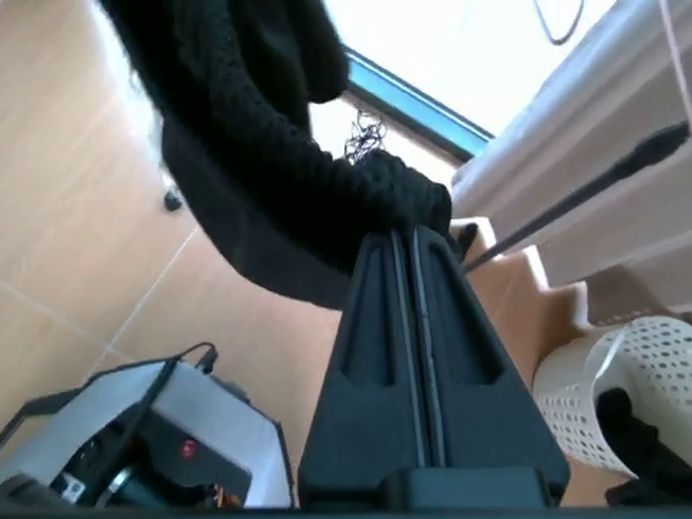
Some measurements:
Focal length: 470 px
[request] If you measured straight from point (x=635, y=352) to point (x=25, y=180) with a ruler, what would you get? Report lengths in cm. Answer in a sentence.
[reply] The 3D distance between point (x=635, y=352) and point (x=25, y=180) comes to 156.5cm.
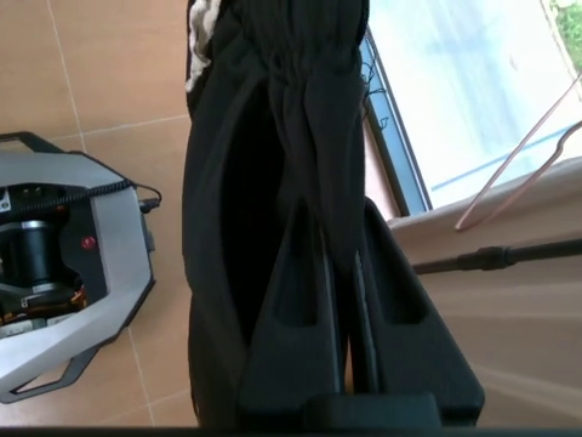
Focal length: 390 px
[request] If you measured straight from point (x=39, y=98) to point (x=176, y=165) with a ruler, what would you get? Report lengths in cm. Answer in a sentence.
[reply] The 3D distance between point (x=39, y=98) and point (x=176, y=165) comes to 45.1cm.
